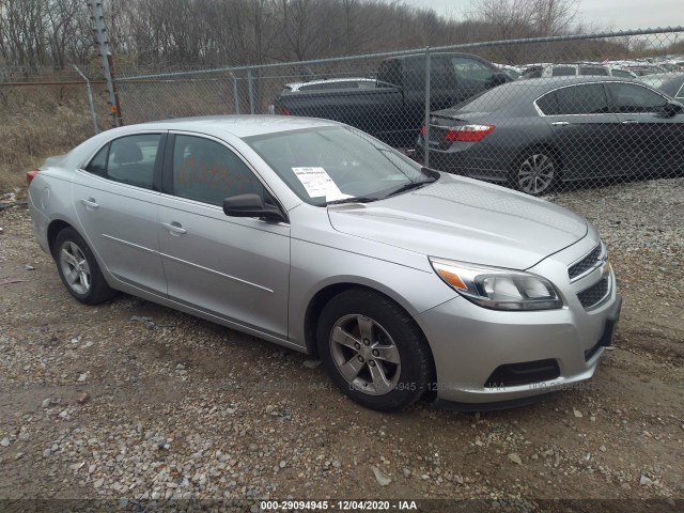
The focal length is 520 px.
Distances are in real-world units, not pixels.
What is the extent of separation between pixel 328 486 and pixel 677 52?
616cm

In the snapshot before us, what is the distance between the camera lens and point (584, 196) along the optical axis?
685 cm

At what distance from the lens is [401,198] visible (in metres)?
3.24

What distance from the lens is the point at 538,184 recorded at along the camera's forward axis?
6711 mm

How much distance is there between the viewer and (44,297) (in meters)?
4.66

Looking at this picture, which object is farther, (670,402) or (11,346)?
(11,346)

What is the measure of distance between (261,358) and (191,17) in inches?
896

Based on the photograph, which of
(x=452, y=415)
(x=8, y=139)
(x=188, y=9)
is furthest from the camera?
(x=188, y=9)

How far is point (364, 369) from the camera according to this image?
9.42ft

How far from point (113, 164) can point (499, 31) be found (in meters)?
20.8

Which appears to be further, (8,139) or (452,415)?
(8,139)

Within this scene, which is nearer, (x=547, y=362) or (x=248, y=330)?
(x=547, y=362)

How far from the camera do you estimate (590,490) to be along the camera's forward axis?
7.57 feet

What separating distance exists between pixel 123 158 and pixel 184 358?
5.31 ft

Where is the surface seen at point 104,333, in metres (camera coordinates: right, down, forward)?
(-1.80, 0.59, 3.92)

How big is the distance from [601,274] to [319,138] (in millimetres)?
1996

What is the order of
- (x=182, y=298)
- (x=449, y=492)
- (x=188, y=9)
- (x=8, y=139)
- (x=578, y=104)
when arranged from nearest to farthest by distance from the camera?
(x=449, y=492) < (x=182, y=298) < (x=578, y=104) < (x=8, y=139) < (x=188, y=9)

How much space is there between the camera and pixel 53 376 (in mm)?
3385

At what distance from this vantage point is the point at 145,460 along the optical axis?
2590mm

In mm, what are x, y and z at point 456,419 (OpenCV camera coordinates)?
(618, 877, 2785)

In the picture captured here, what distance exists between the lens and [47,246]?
14.8ft

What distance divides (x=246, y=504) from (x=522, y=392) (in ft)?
4.58

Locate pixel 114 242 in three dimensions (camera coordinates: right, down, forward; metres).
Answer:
(-1.69, -0.11, 3.86)
